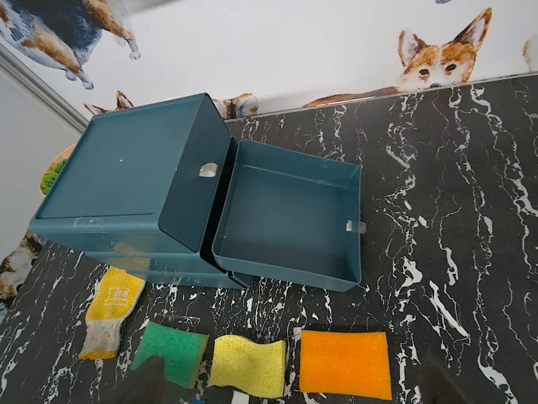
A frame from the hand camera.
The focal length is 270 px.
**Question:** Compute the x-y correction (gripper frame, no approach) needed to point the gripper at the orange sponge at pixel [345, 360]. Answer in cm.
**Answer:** 6.6 centimetres to the right; 22.4 centimetres down

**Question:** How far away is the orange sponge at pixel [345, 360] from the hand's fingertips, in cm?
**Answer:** 29.1 centimetres

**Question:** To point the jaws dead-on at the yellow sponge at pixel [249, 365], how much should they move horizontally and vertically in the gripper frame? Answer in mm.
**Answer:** 63 millimetres to the left; 257 millimetres down

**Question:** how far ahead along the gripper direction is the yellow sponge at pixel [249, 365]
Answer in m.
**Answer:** 0.189 metres

